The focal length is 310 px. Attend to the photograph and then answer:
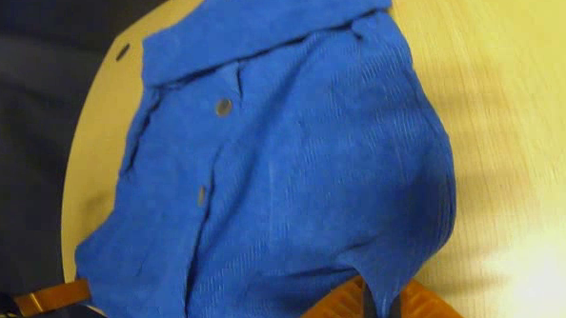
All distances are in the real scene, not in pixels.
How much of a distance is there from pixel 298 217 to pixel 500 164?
164 millimetres

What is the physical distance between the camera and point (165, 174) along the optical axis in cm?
35.1

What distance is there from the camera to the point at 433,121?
8.20 inches

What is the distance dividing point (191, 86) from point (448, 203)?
0.346 meters

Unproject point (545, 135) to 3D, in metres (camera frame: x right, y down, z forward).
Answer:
(0.193, -0.023, 0.165)

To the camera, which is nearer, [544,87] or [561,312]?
[561,312]

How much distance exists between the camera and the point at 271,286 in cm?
22.6

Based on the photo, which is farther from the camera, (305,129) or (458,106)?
(305,129)

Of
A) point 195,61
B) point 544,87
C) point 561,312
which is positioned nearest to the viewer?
point 561,312

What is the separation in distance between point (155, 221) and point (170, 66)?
0.238m

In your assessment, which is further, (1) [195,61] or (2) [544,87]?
(1) [195,61]

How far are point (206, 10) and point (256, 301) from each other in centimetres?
51.0

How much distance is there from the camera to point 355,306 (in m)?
0.114

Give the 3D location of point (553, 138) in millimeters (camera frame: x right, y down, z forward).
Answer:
(197, -20, 161)

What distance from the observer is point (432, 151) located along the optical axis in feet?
0.661

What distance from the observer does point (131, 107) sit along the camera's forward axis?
51.1cm

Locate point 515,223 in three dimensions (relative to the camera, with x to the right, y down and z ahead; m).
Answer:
(0.156, 0.051, 0.160)

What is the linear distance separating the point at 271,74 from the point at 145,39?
0.333 m

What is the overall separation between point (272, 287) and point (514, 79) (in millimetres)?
280

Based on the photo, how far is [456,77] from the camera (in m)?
0.219

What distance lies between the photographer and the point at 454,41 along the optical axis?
232 mm

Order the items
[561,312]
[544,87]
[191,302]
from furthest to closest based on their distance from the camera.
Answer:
[191,302] → [544,87] → [561,312]

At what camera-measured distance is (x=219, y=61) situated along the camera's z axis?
0.361 meters
